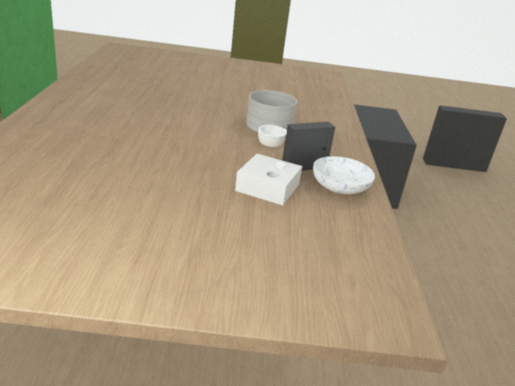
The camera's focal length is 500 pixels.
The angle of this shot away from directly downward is 61°.
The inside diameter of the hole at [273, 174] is 28 mm.
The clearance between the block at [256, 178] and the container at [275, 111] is 225 mm.
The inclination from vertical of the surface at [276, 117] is 0°.
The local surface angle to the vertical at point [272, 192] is 0°.
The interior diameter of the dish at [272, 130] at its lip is 65 mm.
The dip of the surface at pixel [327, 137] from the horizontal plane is 90°.
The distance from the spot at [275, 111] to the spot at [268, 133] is 59 mm.
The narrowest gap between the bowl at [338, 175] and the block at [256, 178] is 27 mm.
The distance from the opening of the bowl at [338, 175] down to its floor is 39 mm.
